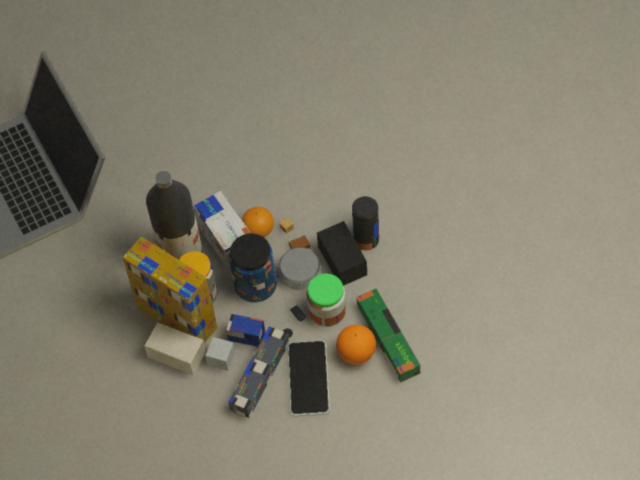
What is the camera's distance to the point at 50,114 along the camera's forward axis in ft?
11.672

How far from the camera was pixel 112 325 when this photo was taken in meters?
3.410

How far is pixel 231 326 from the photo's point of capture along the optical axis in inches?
131.48

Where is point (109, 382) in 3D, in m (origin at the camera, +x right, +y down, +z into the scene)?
(-0.417, 0.282, 3.345)

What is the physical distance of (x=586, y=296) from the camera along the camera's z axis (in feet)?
11.132

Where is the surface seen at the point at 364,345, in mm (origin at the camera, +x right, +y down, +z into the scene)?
(87, 205, 3287)

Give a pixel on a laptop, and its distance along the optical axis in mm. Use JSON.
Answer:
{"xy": [45, 164], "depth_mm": 3601}

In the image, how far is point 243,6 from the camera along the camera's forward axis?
3.809m

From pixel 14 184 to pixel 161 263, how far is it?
51.2cm

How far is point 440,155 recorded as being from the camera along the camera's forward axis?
358.1cm

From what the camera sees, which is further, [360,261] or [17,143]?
[17,143]

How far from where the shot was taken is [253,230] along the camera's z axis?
11.333 ft

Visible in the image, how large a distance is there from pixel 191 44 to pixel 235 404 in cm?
91.2

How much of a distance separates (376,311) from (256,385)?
0.284m

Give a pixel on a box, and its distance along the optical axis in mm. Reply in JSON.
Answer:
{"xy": [259, 372], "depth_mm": 3296}

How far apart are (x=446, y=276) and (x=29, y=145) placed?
0.945 meters

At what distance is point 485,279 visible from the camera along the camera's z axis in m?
3.424

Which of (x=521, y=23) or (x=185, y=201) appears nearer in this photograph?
(x=185, y=201)

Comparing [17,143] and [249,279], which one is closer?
[249,279]
